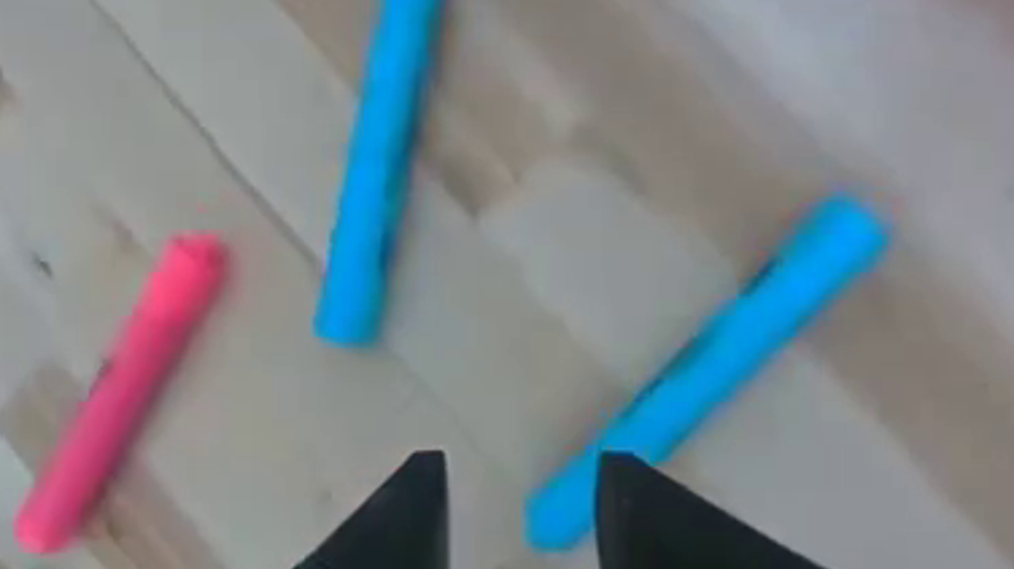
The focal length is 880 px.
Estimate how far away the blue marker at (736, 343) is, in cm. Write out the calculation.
Physical size ≈ 12.1 cm
Edge pixels: (535, 545), (869, 211)
Size in pixels = √((869 - 535)² + (545 - 211)²) = 472 px
Depth = focal length · physical size / size in pixels = 880 · 12.1 / 472 = 22.6 cm
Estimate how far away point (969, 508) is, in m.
0.217
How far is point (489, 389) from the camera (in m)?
0.253
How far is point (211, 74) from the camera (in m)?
0.272
